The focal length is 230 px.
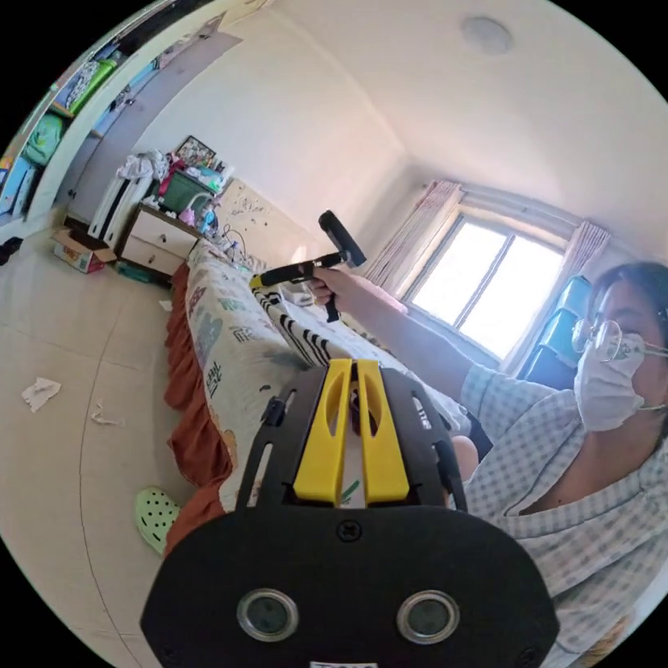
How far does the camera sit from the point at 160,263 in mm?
1345

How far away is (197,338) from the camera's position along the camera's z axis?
0.576m

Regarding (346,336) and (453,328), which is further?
(453,328)

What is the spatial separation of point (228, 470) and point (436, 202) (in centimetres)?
329.6

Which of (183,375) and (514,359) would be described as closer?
(183,375)

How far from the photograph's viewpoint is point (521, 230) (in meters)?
1.907

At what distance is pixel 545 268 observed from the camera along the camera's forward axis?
167.9 cm

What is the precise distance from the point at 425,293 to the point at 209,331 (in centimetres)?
257.8

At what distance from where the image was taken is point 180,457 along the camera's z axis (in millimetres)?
388

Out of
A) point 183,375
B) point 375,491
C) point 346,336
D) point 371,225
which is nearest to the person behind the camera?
point 375,491

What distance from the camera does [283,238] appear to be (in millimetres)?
2322

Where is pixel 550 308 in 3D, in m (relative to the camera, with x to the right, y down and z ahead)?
(1.865, -0.275, 1.389)

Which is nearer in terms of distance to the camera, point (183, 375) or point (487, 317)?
point (183, 375)

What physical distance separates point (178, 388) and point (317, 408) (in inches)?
24.95

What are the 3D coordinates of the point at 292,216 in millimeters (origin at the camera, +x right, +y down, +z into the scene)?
(-461, -1273, 2276)

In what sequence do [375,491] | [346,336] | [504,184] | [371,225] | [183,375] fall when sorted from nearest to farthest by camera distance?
[375,491], [183,375], [346,336], [504,184], [371,225]

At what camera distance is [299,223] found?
2361mm

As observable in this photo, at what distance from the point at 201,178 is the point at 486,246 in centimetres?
300.7

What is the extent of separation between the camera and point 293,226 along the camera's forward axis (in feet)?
7.650

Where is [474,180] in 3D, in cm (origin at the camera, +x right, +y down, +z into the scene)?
(171.1, -201.9, 216.0)

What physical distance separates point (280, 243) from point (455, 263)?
2.075m

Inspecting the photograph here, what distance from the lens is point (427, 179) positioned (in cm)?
278.7

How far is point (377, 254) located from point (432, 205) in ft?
3.297
